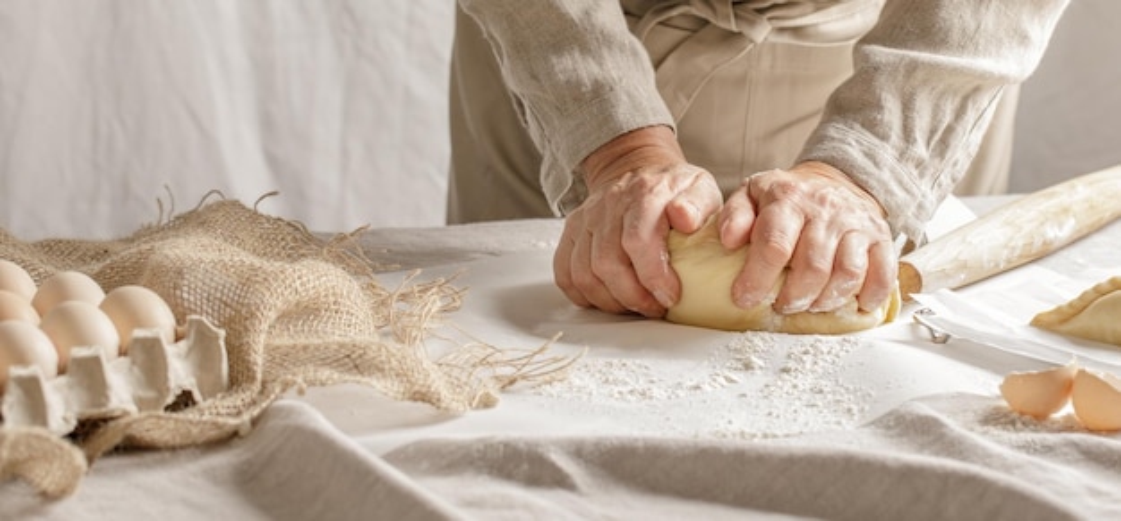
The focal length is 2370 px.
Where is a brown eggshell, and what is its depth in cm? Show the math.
Location: (79, 330)
Edge pixels: (40, 323), (119, 339)
Apparent size = sqrt((119 - 40)^2 + (339 - 323)^2) = 81 px
Physical size: about 4.4 cm
Depth = focal length * physical size / apparent size = 2370 * 4.4 / 81 = 128.7 cm
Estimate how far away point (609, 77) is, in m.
1.695
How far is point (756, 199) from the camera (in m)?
1.566
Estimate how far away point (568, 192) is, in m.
1.745
